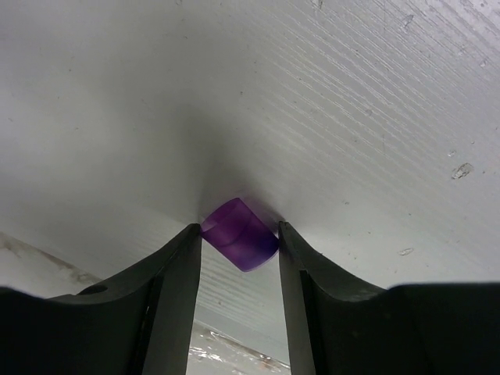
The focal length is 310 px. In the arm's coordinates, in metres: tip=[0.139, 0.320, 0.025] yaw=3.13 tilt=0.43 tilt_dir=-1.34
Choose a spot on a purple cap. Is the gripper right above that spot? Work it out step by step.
Purple cap: at (233, 230)
Where the gripper would land: (240, 229)
Offset right in the image ≈ -0.002 m
Offset up in the image ≈ 0.006 m
Image right, in the arm's axes = (cos(yaw), sin(yaw)) = (cos(3.13), sin(3.13)) = (-1.000, 0.012)
Image up, in the arm's axes = (-sin(yaw), cos(yaw)) = (-0.012, -1.000)
Move = offset right * image right + offset up * image up = -0.002 * (-1.000, 0.012) + 0.006 * (-0.012, -1.000) = (0.002, -0.006) m
New position = tip + move = (0.139, 0.320) + (0.002, -0.006) = (0.141, 0.314) m
Length of the move = sqrt(0.002^2 + (-0.006)^2) = 0.006 m
Lined up (within 0.02 m)? 0.006 < 0.02, so yes
